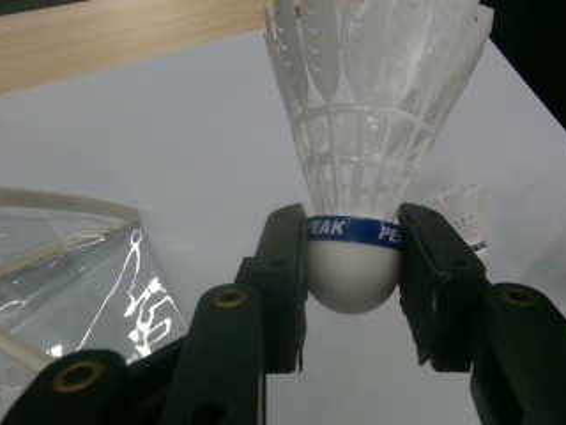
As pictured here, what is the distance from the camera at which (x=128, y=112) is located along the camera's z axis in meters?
0.353

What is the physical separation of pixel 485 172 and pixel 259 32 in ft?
0.978

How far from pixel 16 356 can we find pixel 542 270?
0.479 meters

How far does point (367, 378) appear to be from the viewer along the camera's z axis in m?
0.318

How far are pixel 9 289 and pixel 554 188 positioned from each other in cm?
55.1

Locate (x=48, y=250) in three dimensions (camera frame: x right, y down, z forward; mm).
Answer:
(-174, 28, 300)

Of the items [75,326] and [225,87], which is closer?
[75,326]

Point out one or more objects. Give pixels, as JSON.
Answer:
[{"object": "white shuttlecock", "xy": [370, 140]}, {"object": "clear plastic bag", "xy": [38, 266]}]

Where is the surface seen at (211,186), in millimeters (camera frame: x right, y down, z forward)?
(-63, -23, 347)

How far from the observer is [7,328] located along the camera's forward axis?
0.913 feet

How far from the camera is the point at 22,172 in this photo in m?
0.317

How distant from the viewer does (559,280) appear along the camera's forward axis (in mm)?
395

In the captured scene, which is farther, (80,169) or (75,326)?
(80,169)

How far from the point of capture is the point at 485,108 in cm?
46.1

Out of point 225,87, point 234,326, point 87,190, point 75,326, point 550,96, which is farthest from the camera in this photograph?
point 550,96

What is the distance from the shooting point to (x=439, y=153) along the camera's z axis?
0.419 metres

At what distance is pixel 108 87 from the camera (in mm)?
357

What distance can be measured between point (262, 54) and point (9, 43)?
23.0 cm
